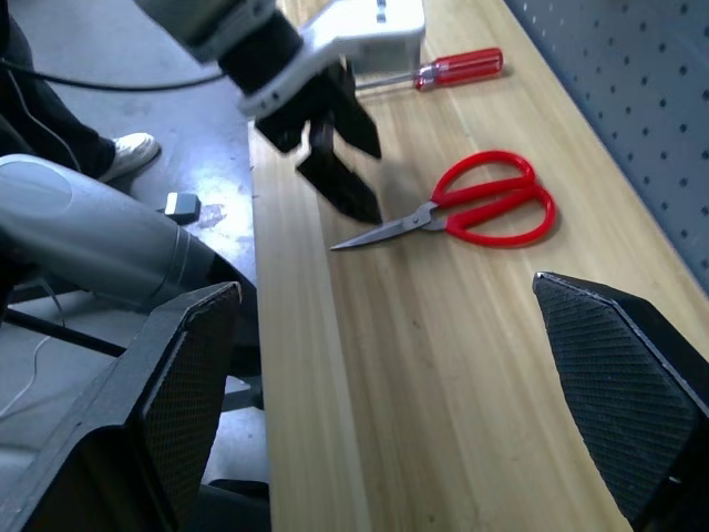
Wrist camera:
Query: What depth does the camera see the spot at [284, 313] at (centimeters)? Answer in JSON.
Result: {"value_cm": 30.7}
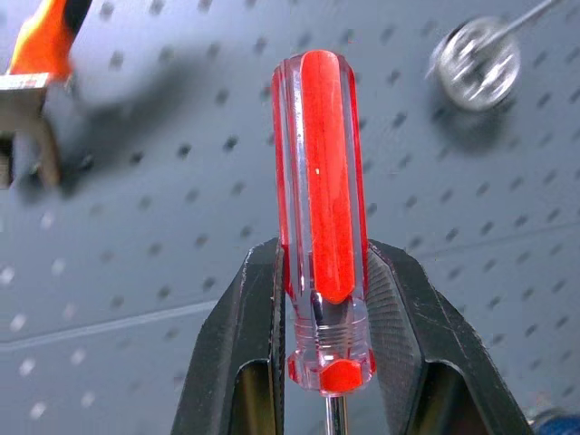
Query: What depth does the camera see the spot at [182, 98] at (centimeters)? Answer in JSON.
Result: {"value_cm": 18.6}
